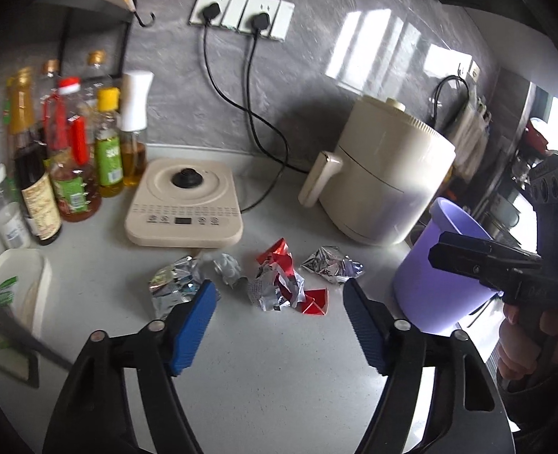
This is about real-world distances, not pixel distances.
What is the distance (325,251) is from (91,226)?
358mm

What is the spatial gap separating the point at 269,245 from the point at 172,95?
0.33 metres

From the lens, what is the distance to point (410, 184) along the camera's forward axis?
0.32 m

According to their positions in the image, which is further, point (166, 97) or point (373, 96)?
point (373, 96)

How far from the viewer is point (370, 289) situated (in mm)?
322

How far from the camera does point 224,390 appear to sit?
0.16 m

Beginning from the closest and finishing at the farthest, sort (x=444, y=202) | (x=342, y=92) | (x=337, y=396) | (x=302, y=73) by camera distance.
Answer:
(x=337, y=396) < (x=444, y=202) < (x=302, y=73) < (x=342, y=92)

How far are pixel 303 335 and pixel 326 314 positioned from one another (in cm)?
4.8

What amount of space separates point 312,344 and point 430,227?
231 millimetres

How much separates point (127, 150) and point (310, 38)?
39.6 cm

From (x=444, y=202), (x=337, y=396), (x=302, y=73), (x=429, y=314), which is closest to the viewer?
(x=337, y=396)

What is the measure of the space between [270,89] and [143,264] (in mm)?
374

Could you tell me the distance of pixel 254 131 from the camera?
41.8 centimetres

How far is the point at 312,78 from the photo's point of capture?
372mm

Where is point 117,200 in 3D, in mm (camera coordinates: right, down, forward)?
(-275, -45, 301)

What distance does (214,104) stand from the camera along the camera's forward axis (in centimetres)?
36.2

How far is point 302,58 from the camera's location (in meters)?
0.34

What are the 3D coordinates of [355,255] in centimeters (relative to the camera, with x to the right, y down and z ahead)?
(13.7, 5.1, 37.9)

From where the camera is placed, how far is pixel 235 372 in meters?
0.18

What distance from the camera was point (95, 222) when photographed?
0.825 feet

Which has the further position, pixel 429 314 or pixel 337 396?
pixel 429 314

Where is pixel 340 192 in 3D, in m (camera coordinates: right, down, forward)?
(0.114, -0.063, 0.394)
